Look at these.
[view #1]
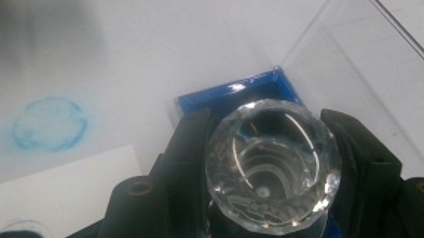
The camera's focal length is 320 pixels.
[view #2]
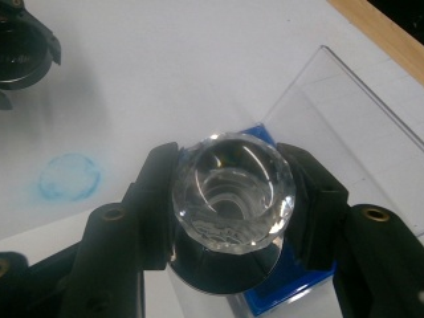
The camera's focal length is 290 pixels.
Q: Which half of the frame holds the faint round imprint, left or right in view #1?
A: Left.
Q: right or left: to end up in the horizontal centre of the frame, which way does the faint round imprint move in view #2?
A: Right.
